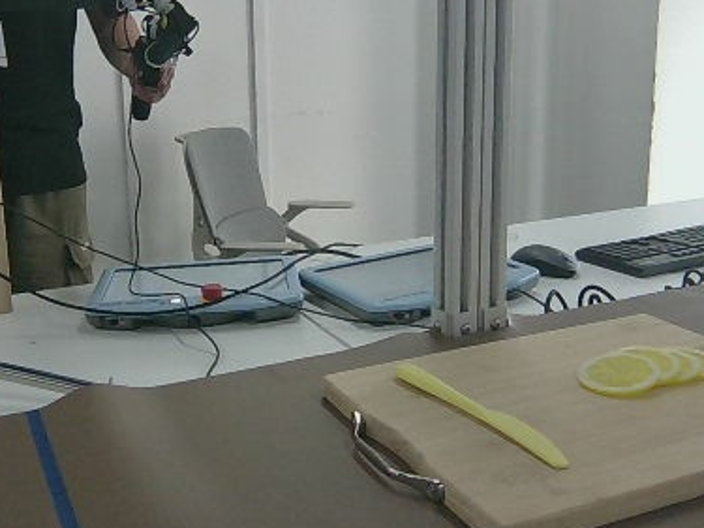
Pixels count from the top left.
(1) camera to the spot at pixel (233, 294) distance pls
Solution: around 1.181 meters
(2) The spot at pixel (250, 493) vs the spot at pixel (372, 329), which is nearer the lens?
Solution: the spot at pixel (250, 493)
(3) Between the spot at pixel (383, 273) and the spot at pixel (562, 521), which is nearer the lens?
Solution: the spot at pixel (562, 521)
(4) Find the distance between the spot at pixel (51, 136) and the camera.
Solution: around 1.584 meters
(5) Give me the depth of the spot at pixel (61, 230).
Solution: around 1.626 meters
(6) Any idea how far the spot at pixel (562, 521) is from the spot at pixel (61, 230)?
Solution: around 1.319 meters
